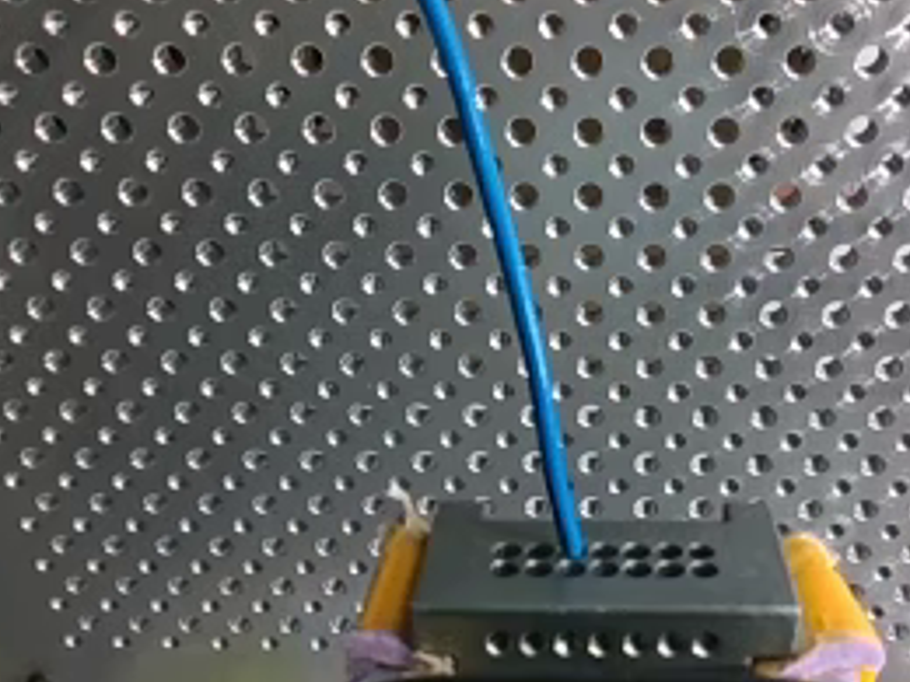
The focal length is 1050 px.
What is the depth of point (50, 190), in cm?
31.7
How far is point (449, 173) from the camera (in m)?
0.31
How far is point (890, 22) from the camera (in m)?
0.29
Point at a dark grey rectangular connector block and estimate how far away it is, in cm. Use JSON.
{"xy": [677, 599], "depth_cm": 10.8}
